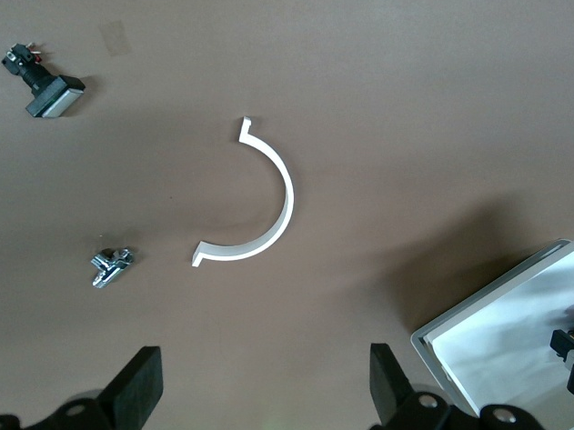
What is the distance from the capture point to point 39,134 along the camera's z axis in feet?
1.24

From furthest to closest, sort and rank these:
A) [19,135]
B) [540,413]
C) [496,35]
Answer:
1. [540,413]
2. [496,35]
3. [19,135]

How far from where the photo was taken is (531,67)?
0.42 metres

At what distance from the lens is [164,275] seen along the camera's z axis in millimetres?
463

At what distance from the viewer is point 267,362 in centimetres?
54.7

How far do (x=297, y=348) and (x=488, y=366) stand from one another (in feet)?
0.90

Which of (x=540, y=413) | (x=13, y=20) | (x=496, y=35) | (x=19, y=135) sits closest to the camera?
(x=13, y=20)

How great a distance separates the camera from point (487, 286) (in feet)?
1.79

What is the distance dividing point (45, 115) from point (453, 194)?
19.19 inches

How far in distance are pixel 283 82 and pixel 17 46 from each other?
258 millimetres

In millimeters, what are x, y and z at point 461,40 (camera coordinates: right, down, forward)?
(199, -199, 399)

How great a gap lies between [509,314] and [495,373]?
3.66 inches

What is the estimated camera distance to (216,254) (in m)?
0.45

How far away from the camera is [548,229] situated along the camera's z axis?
1.711ft

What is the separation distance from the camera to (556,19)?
40.5 centimetres

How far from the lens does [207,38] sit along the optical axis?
0.36 metres

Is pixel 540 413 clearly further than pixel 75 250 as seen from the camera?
Yes

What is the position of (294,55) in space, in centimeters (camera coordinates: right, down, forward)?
(0.8, -17.3, 38.2)

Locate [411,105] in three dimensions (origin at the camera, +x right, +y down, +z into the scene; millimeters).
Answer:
(149, -131, 421)

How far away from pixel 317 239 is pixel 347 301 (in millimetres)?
118

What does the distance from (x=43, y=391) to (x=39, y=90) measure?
42.9 centimetres

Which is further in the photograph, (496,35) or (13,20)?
(496,35)

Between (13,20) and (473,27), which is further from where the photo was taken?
(473,27)
